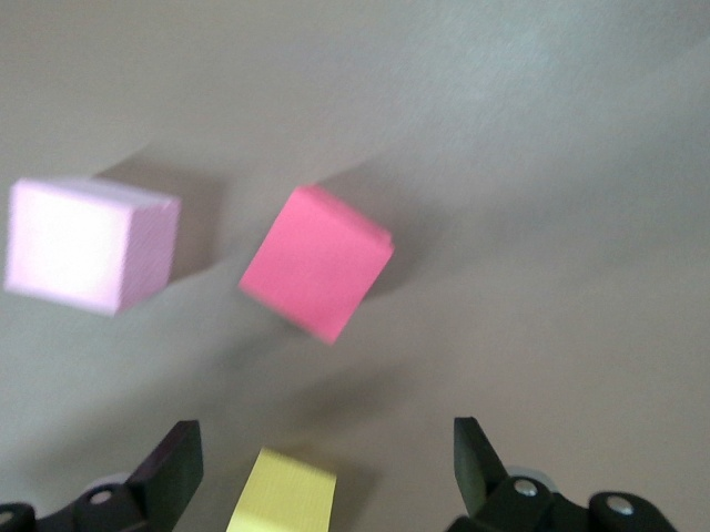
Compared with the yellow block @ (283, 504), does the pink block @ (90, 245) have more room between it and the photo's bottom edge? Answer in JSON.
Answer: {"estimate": "yes"}
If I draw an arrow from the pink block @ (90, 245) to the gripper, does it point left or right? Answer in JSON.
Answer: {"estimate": "right"}
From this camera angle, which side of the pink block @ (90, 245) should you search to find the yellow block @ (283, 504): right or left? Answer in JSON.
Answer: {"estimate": "right"}
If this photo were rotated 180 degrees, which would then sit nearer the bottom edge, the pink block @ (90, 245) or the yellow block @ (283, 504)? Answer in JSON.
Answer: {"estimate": "the pink block"}
